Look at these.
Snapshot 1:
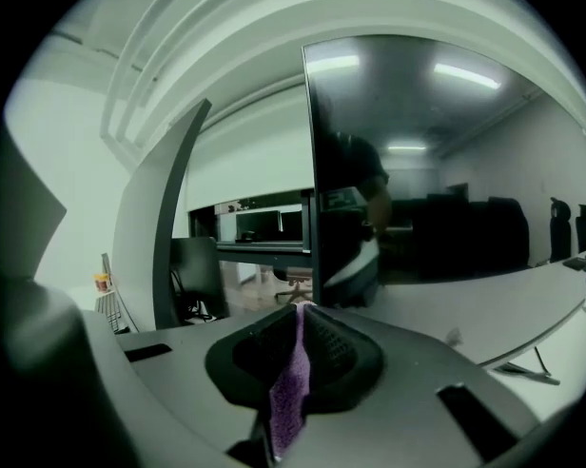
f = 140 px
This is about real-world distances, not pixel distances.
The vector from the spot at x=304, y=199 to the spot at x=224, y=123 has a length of 743 millimetres.
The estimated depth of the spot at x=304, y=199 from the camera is 605 millimetres.
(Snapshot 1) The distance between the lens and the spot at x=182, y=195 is 868 millimetres.
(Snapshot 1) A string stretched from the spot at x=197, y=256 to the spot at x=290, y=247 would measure 397 millimetres.
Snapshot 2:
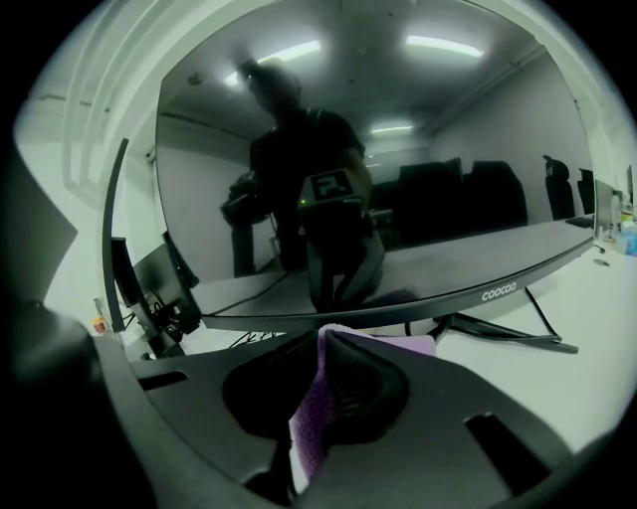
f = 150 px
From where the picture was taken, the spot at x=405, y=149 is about 98 millimetres away.
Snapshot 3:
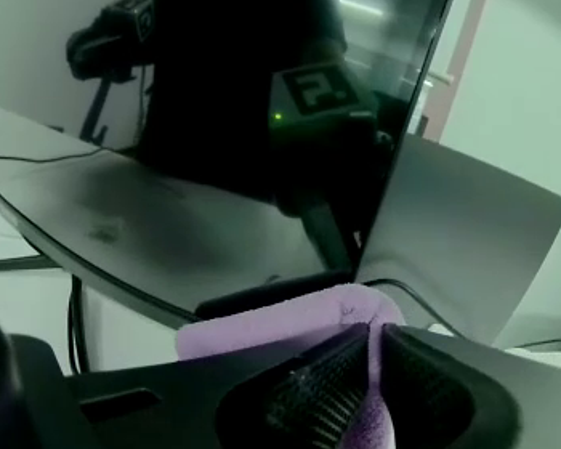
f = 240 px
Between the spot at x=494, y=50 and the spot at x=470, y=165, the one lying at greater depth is the spot at x=494, y=50.
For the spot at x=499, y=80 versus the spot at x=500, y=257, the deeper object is the spot at x=499, y=80.
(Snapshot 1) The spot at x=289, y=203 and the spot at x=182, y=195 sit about 804 millimetres from each other.
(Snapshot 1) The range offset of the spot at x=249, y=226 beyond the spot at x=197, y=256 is 423 millimetres.
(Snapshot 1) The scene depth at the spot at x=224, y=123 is 733 millimetres.
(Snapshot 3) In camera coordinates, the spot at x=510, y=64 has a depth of 294 millimetres.
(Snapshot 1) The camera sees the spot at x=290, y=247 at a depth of 666 millimetres.
